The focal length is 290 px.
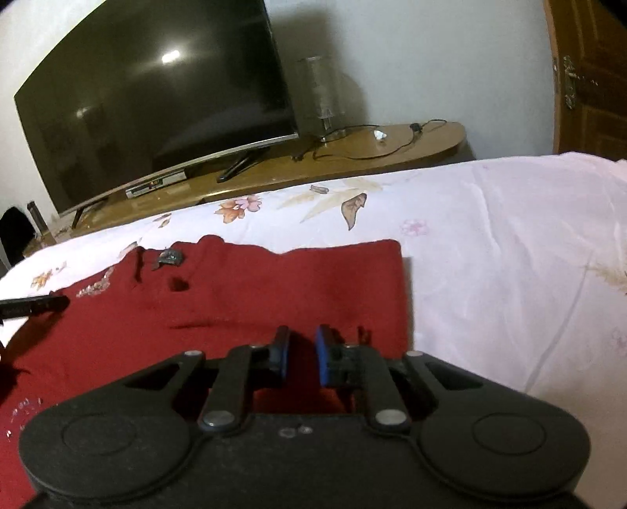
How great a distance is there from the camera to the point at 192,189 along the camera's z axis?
790 mm

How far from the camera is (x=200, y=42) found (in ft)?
1.91

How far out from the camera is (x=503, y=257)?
0.611 ft

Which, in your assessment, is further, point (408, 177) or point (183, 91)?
point (183, 91)

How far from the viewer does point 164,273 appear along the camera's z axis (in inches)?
10.08

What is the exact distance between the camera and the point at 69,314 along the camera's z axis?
0.23 m

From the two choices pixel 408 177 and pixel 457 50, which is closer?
pixel 408 177

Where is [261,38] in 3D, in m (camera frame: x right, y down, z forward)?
(-0.114, -0.587, 0.573)

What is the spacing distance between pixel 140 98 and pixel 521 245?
0.98 metres

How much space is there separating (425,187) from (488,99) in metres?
0.85

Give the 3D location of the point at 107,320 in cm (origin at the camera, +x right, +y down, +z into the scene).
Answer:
(-17.5, 4.7, 21.1)

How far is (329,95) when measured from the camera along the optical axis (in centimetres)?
77.0

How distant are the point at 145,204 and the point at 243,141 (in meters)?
0.38

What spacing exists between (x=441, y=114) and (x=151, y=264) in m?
0.99

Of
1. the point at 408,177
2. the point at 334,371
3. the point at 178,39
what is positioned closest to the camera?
the point at 334,371

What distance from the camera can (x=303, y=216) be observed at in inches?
11.93

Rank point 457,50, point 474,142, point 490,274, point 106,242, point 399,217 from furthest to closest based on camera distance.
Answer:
point 474,142
point 457,50
point 106,242
point 399,217
point 490,274

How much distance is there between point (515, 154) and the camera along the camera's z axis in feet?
2.75

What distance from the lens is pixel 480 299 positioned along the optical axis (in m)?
0.17

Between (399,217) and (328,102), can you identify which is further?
(328,102)

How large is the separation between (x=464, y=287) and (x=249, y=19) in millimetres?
785

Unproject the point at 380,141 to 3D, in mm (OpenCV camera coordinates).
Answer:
(207, -349, 739)

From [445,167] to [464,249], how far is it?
0.564 feet
